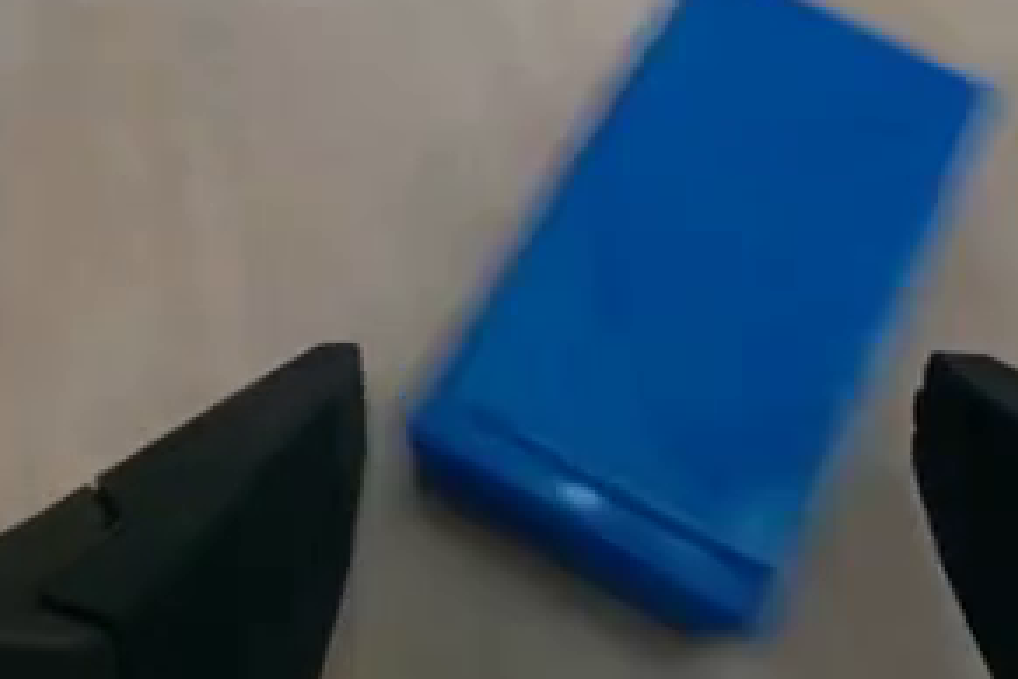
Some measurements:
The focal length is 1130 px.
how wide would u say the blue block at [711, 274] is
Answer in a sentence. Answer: A gripper closing on the blue block at [711, 274] needs an opening of about 34 millimetres.
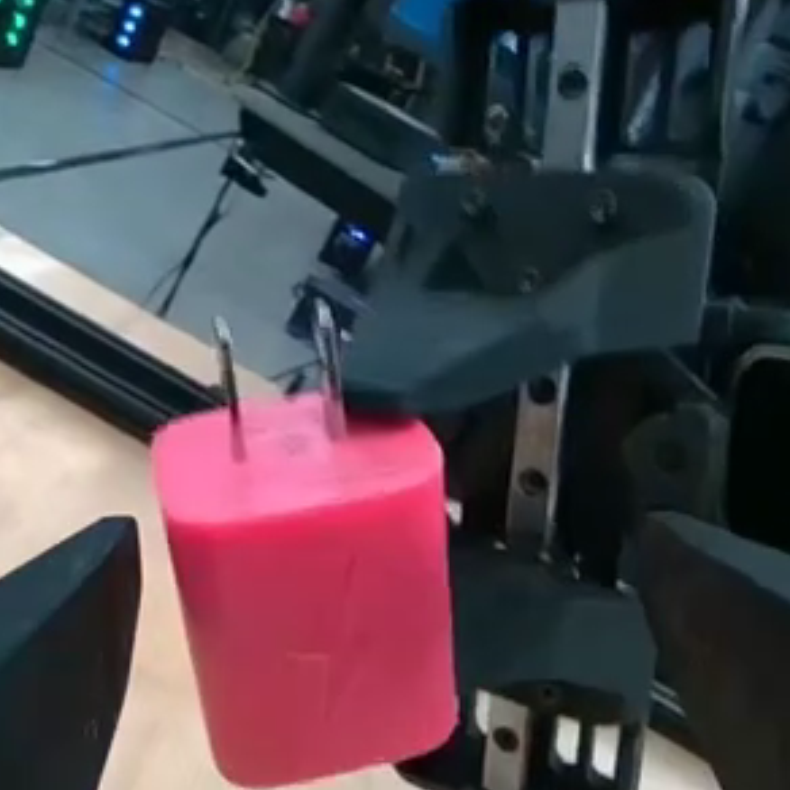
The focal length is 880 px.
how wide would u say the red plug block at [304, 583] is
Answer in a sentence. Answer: A gripper closing on the red plug block at [304, 583] needs an opening of about 33 millimetres.
